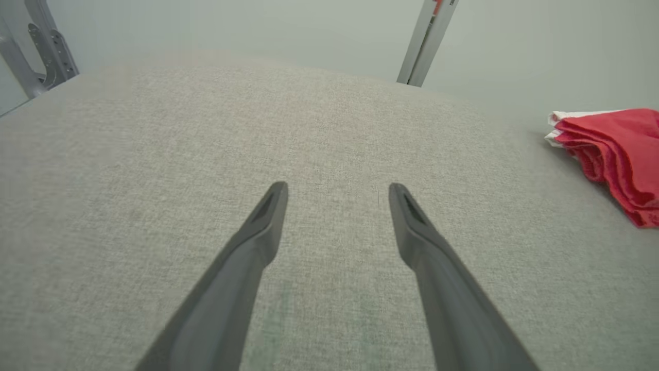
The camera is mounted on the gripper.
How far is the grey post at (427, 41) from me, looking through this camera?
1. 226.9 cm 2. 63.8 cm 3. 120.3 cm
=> 2. 63.8 cm
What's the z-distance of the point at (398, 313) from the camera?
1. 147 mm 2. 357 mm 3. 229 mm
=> 1. 147 mm
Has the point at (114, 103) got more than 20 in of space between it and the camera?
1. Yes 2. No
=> 2. No
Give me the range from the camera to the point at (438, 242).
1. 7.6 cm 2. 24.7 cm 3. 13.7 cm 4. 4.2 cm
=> 1. 7.6 cm
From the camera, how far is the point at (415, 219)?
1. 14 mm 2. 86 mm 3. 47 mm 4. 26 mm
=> 2. 86 mm
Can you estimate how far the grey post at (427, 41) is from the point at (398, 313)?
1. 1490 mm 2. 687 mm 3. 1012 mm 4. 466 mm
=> 2. 687 mm
